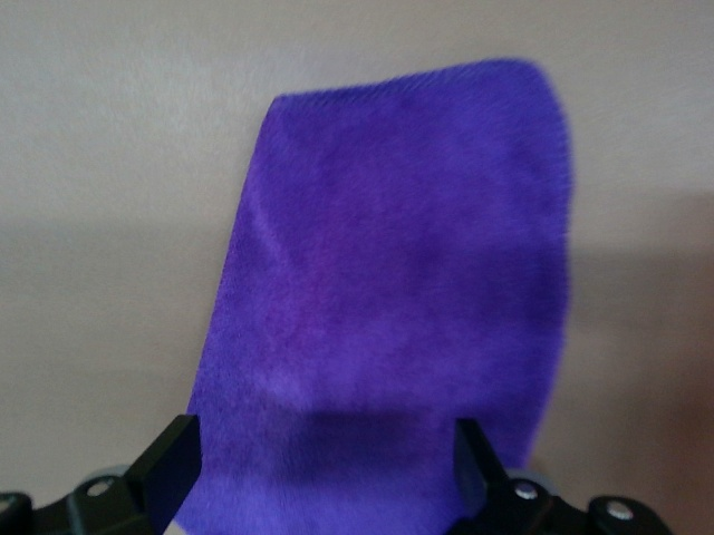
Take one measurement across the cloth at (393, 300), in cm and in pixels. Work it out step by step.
True size: about 14.5 cm
Endpoints: (220, 285), (562, 316)
Apparent size = sqrt((562 - 220)^2 + (316 - 285)^2) = 343 px
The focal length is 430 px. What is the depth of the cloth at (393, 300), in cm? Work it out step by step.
Distance from the camera = focal length * true size / apparent size = 430 * 14.5 / 343 = 18.2 cm
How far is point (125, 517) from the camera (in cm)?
9.4
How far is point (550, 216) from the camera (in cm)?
17.1
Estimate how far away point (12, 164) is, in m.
0.186
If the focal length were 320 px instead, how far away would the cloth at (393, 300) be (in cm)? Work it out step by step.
Distance from the camera = focal length * true size / apparent size = 320 * 14.5 / 343 = 13.5 cm
